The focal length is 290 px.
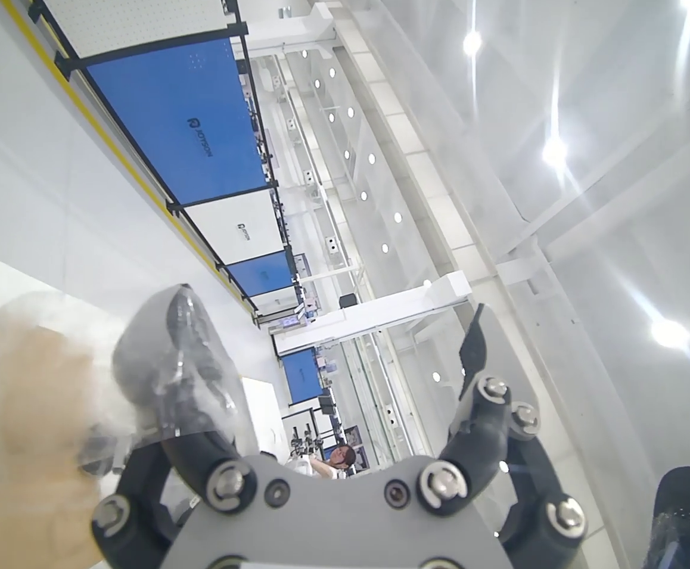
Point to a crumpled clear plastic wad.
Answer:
(176, 354)

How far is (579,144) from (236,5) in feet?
14.577

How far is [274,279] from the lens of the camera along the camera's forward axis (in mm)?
4827

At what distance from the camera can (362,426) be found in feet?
23.254

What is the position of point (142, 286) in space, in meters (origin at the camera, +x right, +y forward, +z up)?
(-1.466, 1.983, -0.016)

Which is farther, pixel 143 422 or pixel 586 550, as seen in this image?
pixel 586 550

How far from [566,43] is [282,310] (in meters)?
6.137

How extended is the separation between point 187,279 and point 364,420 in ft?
19.433

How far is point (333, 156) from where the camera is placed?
7.439 metres

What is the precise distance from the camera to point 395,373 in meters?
7.267

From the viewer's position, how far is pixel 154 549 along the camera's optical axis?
0.059 m

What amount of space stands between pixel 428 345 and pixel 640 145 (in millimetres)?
5142

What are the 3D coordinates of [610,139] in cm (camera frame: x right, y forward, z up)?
(336.5, 345.6, 185.2)

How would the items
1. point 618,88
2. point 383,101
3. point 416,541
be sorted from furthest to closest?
1. point 383,101
2. point 618,88
3. point 416,541

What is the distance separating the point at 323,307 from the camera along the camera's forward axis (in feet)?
22.212

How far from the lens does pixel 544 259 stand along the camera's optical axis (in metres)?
4.667

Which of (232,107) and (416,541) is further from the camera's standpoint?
(232,107)

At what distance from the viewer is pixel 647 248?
11.127 feet
